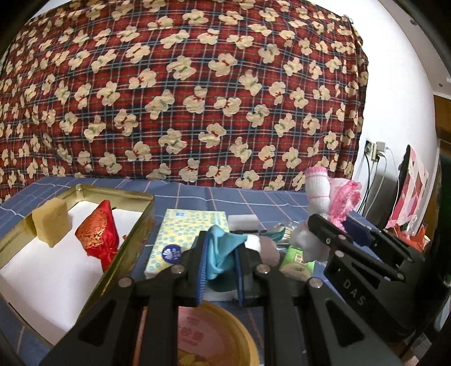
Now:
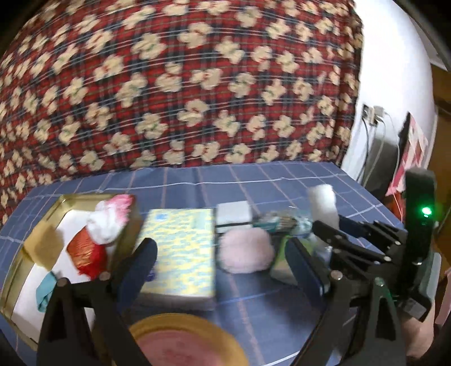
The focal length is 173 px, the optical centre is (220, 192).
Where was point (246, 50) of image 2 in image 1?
[264, 84]
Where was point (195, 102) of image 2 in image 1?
[215, 126]
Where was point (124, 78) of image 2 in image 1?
[156, 93]
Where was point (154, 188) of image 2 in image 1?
[167, 197]
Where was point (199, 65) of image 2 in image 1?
[223, 92]
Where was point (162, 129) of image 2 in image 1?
[182, 146]
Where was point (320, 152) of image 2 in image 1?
hidden
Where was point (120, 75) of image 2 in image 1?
[153, 89]
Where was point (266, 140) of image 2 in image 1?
[274, 169]
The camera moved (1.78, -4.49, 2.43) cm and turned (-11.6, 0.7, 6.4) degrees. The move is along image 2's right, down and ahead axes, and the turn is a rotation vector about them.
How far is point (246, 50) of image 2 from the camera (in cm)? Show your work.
In image 1: (264, 84)
Lens distortion: too large to triangulate
Depth by eye ~ 32.8 cm
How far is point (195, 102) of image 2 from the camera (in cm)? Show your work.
In image 1: (215, 126)
Lens distortion: too large to triangulate
Depth by eye ~ 38.3 cm
